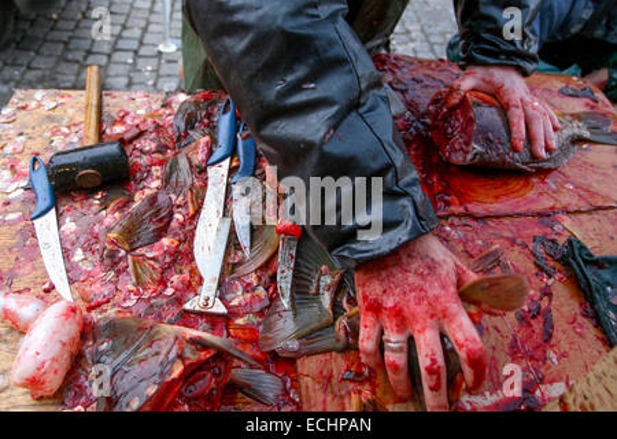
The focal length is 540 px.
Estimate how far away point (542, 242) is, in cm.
74.2
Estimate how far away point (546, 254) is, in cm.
72.6
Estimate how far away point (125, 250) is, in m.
0.71
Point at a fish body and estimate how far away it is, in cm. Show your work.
Location: (491, 135)
Edges: (431, 121), (616, 137)
Size in pixels = sqrt((616 - 431)**2 + (137 - 121)**2) = 186 px
Real size ~ 28.0 cm
Depth = focal length * real size / size in pixels = 540 * 28.0 / 186 = 81.3 cm
